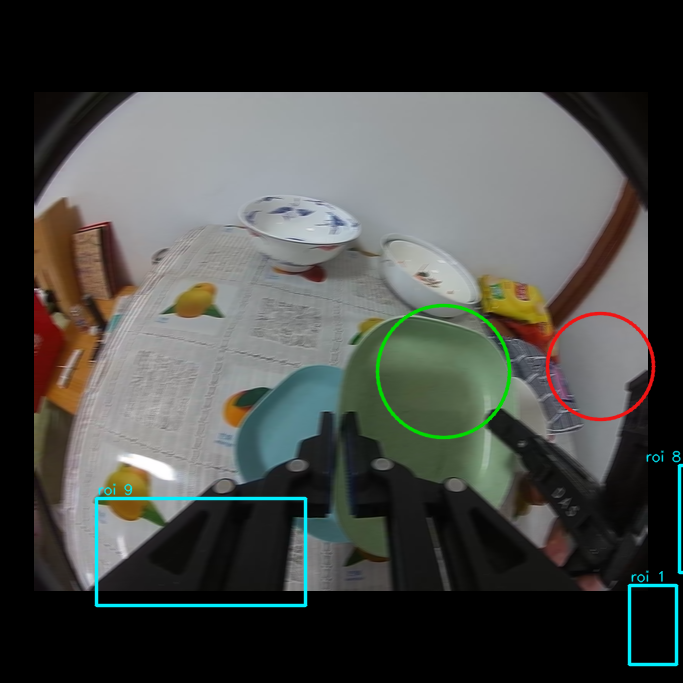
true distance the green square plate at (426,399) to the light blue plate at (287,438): 0.12 meters.
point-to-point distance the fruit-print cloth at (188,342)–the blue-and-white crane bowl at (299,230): 0.27 meters.
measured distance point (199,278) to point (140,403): 0.19 meters.
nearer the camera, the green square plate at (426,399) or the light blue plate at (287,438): The green square plate.
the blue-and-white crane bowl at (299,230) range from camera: 0.37 meters.
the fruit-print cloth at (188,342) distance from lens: 0.23 meters.
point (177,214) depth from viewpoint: 0.34 meters.
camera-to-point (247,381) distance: 0.23 meters.
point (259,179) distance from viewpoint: 0.32 meters.
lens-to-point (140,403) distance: 0.17 meters.
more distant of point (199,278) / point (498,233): Point (498,233).
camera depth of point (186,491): 0.15 meters.
